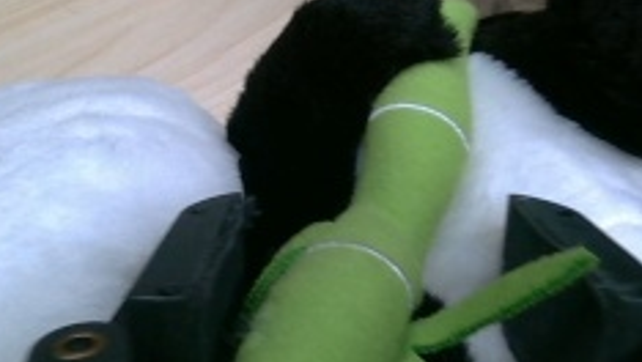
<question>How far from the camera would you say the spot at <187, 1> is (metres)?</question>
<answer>0.266 metres.</answer>
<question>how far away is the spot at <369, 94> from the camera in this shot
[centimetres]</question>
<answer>12.1 centimetres.</answer>
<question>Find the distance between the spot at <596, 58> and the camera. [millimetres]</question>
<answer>128 millimetres.</answer>
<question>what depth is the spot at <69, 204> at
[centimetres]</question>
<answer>10.5 centimetres.</answer>
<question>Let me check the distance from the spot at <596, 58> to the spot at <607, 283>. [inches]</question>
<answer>2.8 inches.</answer>
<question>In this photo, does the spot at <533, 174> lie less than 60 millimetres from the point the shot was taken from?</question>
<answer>No.</answer>
